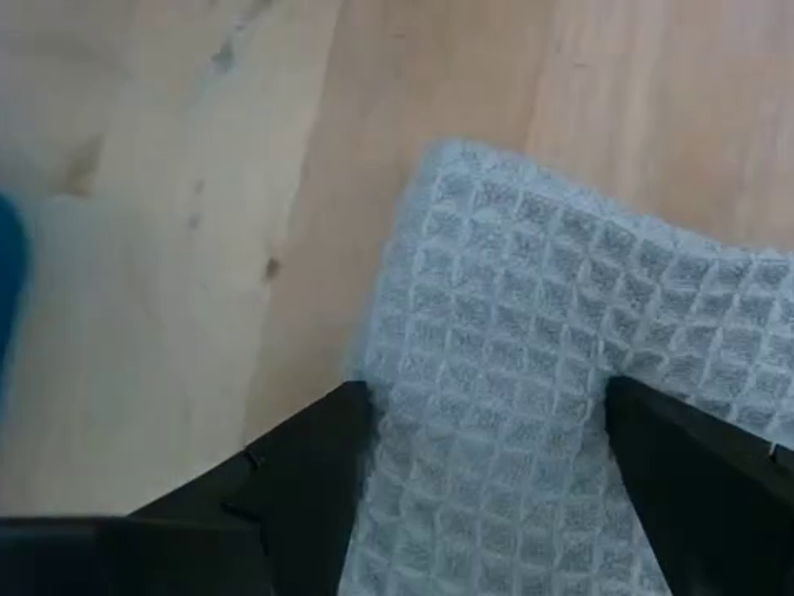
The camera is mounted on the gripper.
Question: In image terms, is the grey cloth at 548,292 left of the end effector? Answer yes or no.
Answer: no

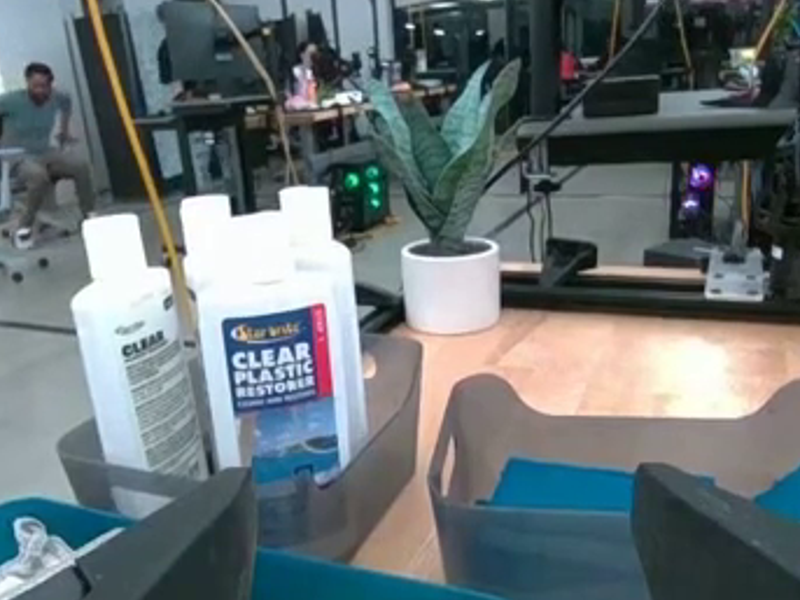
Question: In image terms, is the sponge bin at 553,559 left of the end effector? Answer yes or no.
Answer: no

